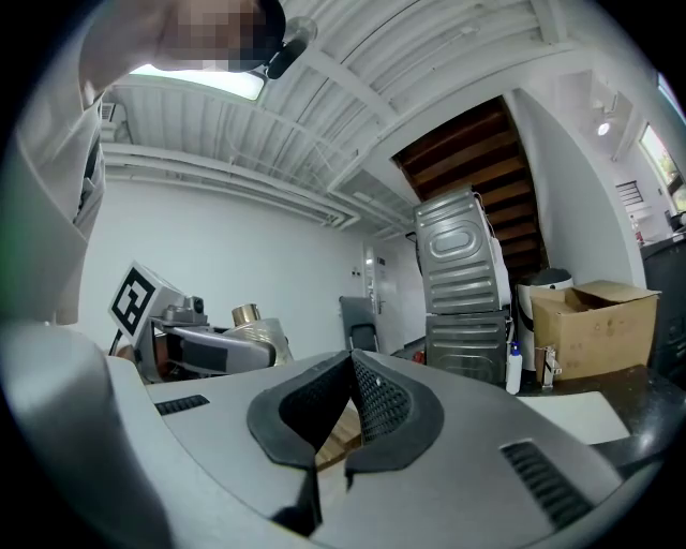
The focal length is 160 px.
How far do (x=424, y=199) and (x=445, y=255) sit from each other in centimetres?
112.3

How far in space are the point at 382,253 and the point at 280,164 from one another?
224.6 cm

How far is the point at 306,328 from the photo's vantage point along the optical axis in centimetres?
186.5

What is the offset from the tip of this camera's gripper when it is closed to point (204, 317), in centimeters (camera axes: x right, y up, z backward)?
(-16.0, 0.1, -4.0)

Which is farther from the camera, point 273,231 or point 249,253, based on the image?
point 273,231

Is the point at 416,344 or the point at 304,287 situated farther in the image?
the point at 416,344

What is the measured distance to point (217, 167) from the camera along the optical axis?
3.771 feet

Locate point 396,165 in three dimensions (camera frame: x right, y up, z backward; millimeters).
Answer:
(497, 1132, -1484)

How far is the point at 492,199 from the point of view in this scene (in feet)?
4.346

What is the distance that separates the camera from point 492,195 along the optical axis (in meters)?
1.320

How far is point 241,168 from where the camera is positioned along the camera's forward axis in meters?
1.277

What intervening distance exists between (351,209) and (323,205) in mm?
398

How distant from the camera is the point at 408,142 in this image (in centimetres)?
118.6

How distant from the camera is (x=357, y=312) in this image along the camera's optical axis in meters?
2.234

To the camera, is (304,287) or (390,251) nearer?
(304,287)

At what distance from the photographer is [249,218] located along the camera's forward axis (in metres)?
1.696

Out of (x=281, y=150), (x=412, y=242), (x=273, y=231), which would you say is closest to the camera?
(x=281, y=150)

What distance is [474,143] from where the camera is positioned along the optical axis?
107.3 cm

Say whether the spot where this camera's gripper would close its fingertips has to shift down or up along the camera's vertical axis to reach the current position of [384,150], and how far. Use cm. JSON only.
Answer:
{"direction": "up", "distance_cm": 121.7}

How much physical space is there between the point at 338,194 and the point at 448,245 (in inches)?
56.03

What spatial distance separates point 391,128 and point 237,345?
1648 mm

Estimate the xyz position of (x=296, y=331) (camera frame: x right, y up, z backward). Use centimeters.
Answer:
(-61.4, -68.8, -178.1)

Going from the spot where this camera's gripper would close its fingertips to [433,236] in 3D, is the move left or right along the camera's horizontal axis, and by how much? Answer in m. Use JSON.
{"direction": "right", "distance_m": 0.598}

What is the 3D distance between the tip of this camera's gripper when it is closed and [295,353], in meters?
1.917

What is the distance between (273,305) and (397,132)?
2.087 metres

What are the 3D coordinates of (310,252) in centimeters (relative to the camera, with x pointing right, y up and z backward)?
(-52.3, 28.1, -215.1)

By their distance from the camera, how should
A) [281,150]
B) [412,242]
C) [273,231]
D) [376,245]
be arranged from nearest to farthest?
[281,150]
[273,231]
[376,245]
[412,242]
